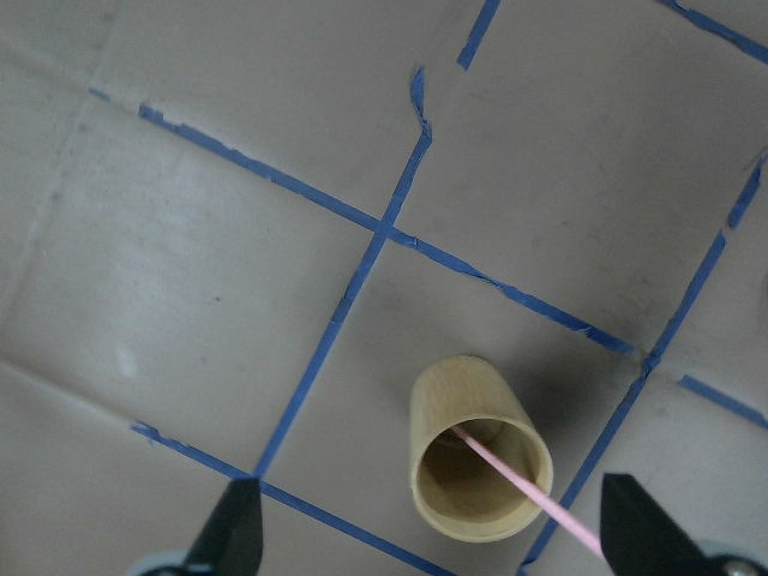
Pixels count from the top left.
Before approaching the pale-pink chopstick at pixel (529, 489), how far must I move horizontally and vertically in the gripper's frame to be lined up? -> 72 millimeters right, then 75 millimeters down.
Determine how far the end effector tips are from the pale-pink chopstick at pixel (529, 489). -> Around 191 millimeters.
